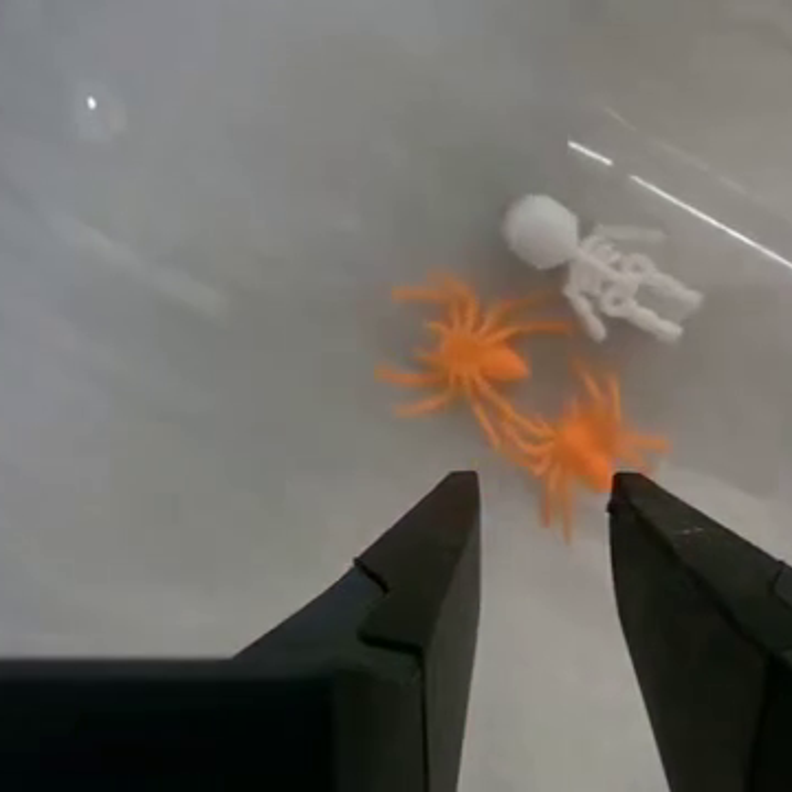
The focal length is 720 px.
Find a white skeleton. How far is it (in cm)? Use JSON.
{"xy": [608, 276], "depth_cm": 12.4}
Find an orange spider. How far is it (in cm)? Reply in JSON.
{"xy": [476, 359], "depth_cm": 12.8}
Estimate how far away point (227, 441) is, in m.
0.13
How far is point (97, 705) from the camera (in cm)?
3.4
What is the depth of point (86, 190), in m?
0.12
